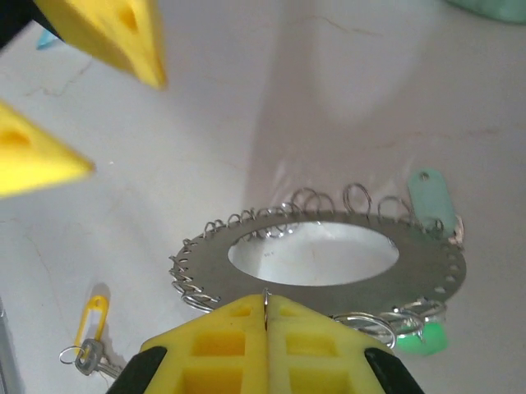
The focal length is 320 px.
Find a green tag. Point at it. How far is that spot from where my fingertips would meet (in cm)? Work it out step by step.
Where the fingertips would meet: at (266, 312), depth: about 9.4 cm
Green tag: at (433, 342), depth: about 18.2 cm
Ahead = object depth - fingertip depth = 18.2 - 9.4 = 8.8 cm
Right of the fingertips: about 9.7 cm
Down from the fingertips: about 5.0 cm
Total distance = sqrt(ahead^2 + right^2 + down^2) = sqrt(8.8^2 + 9.7^2 + 5.0^2) = 14.0 cm
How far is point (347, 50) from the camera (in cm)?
28.0
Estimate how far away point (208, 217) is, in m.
0.266
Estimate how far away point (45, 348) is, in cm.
27.3
